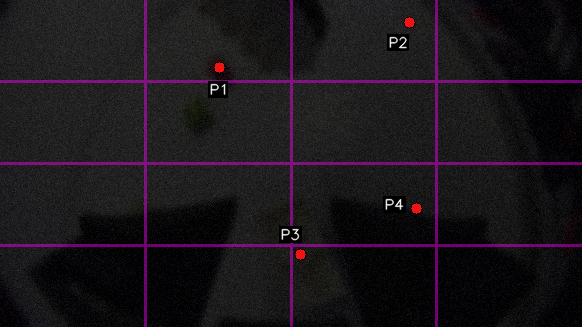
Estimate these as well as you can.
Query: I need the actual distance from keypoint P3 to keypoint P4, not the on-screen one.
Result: 0.092 m
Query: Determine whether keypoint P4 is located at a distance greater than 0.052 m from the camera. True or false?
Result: True
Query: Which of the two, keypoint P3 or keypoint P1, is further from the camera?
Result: Keypoint P1
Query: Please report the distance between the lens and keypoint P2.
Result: 0.204 m
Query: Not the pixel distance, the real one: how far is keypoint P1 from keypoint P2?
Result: 0.266 m
